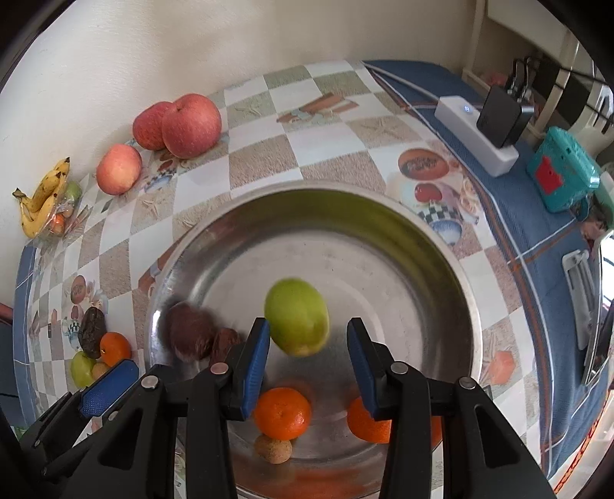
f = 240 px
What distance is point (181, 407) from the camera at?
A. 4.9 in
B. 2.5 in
B
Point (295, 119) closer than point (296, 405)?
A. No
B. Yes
A
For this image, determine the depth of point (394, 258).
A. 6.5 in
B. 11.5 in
A
